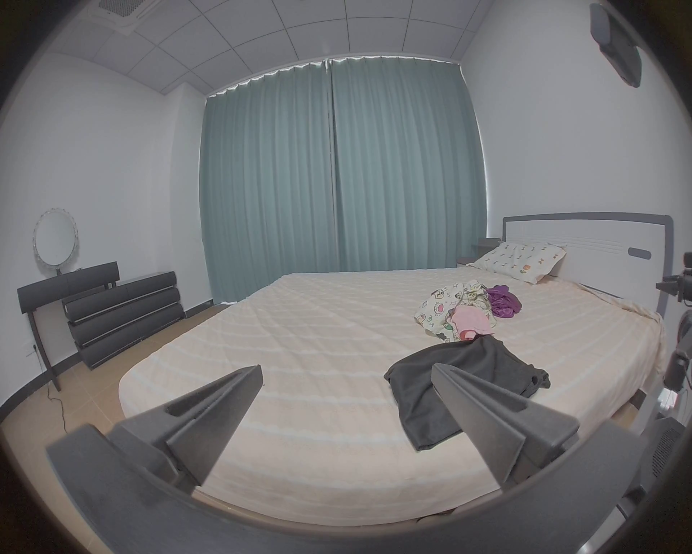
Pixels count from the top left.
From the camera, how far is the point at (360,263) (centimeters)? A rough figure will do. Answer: 187 cm
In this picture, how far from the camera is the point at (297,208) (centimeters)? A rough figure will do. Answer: 179 cm
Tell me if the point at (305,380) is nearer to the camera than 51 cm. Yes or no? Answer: Yes
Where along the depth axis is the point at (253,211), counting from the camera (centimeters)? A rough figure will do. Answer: 183 cm
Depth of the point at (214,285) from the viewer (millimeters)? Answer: 2036 mm
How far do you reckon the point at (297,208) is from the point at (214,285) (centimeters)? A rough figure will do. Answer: 141 cm
